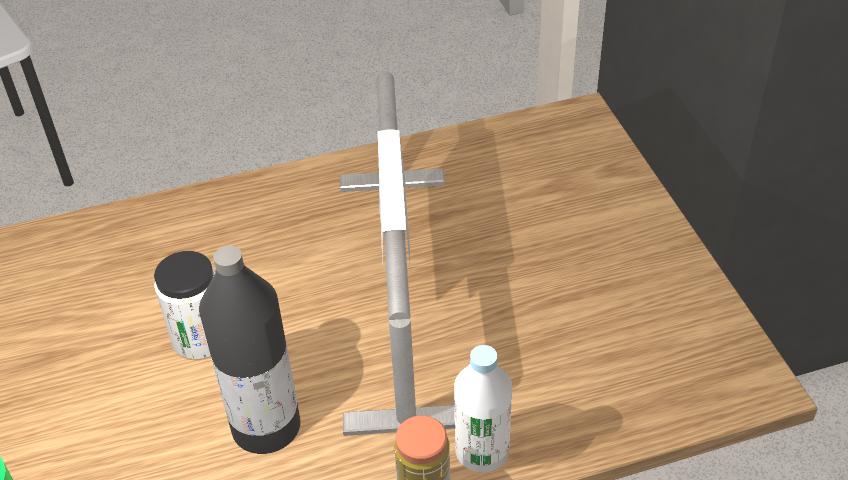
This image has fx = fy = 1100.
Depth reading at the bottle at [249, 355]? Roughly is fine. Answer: 1.2 m
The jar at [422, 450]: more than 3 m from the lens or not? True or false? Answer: false
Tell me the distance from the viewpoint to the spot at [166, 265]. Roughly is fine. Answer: 1.4 m
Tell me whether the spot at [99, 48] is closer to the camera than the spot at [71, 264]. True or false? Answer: false
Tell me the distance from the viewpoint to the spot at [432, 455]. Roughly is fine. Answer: 1.2 m
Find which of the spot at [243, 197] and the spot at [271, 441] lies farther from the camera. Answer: the spot at [243, 197]
